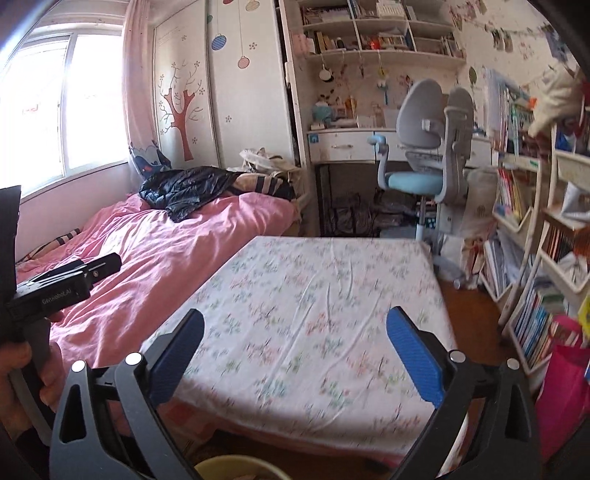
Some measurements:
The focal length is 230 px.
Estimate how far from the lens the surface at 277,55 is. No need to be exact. 1.06 m
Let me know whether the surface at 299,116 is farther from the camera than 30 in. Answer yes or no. yes
